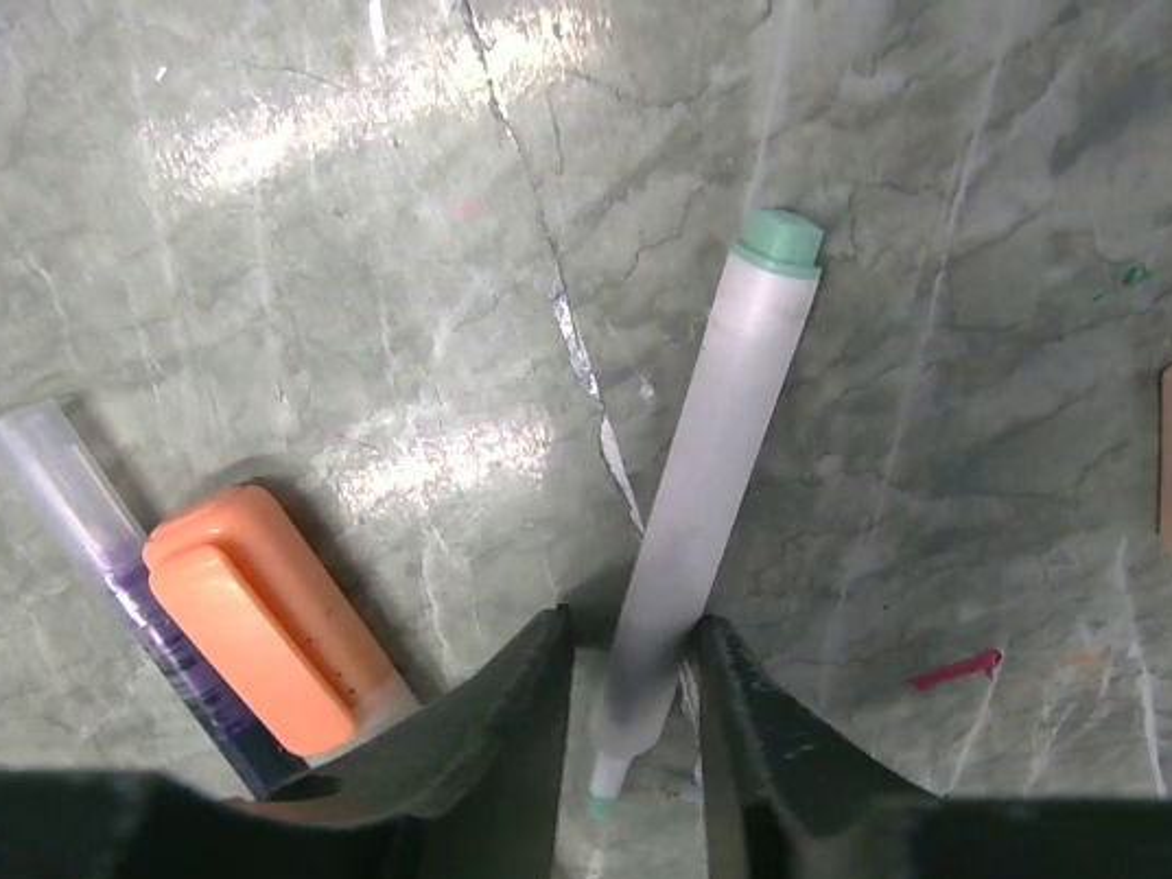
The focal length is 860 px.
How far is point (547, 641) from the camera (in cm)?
12.6
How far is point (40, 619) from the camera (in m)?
0.158
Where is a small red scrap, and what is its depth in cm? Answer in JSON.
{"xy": [958, 667], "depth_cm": 15.3}
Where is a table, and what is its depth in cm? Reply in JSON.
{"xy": [1024, 200], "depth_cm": 11.9}
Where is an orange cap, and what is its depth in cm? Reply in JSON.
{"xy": [270, 624], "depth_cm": 13.5}
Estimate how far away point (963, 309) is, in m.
0.126
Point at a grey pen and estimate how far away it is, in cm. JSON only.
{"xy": [713, 449], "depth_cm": 12.9}
